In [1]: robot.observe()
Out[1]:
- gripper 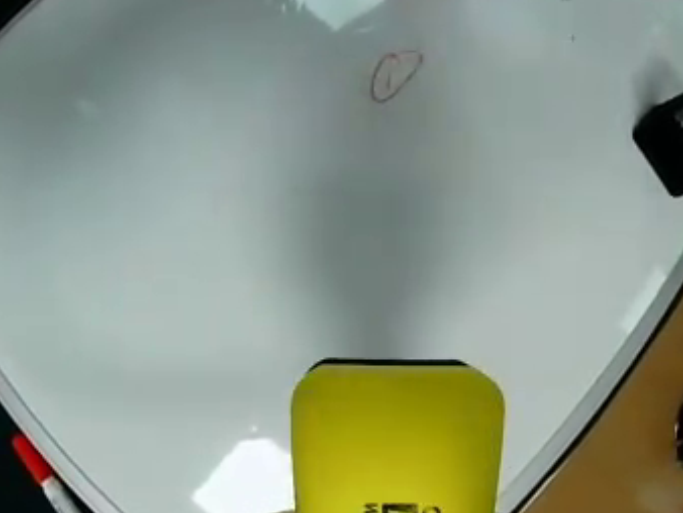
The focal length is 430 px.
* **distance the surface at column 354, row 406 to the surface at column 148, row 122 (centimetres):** 25.2
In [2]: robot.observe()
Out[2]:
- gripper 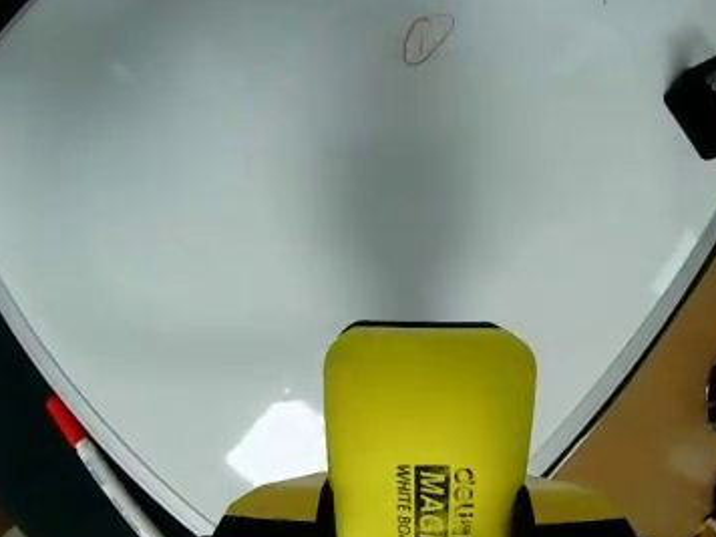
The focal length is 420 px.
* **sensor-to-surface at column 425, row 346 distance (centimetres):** 8.4
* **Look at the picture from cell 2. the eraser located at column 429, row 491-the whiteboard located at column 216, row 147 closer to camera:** eraser
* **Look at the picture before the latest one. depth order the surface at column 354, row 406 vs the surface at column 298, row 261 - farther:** surface at column 298, row 261
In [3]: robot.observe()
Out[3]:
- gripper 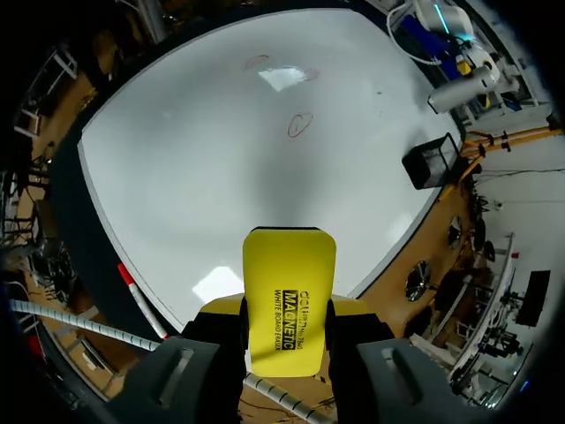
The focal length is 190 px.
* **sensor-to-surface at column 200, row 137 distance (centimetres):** 23.0
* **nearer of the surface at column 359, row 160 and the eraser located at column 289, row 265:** eraser located at column 289, row 265
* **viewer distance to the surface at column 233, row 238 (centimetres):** 24.0
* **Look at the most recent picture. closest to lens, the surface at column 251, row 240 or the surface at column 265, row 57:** surface at column 251, row 240
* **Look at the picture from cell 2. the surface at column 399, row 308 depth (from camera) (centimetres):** 25.2
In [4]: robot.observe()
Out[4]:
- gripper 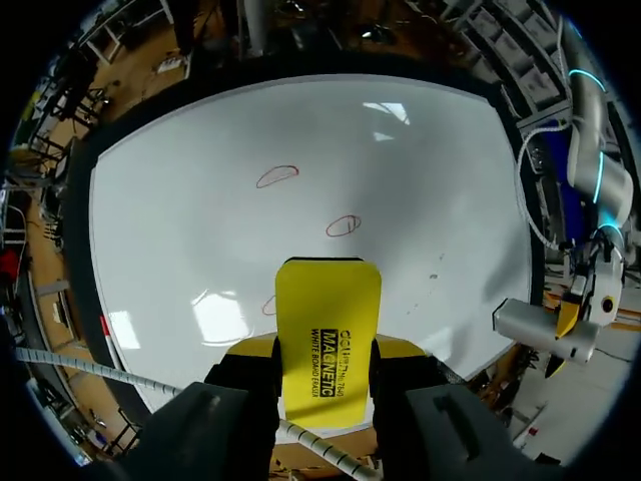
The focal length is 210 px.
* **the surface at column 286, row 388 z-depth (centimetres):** 8.6
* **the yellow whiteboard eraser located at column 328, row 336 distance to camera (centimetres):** 8.6
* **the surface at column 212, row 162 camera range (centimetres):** 23.4
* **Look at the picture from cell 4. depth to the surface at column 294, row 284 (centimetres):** 8.7
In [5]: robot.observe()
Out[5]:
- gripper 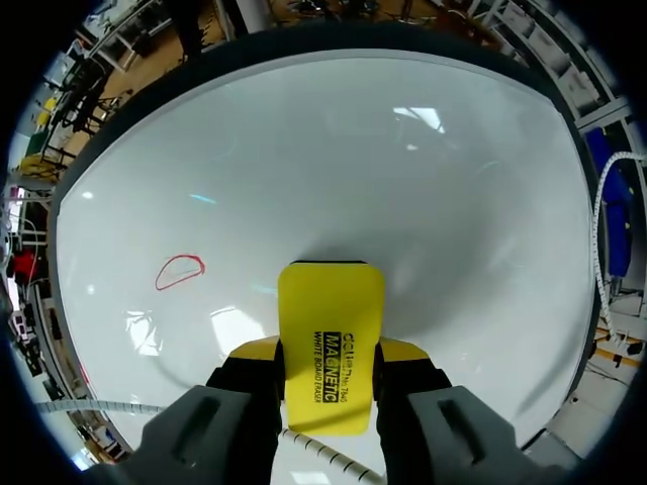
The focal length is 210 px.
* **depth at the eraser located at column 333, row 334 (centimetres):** 8.6
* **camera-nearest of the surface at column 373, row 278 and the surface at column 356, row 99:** surface at column 373, row 278
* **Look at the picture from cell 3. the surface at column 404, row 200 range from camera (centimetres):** 30.0
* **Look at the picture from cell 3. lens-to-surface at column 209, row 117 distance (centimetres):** 23.2
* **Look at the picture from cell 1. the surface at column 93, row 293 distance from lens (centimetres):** 23.8
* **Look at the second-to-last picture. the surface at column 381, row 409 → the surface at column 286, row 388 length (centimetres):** 5.2
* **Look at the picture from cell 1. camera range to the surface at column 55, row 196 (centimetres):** 24.4
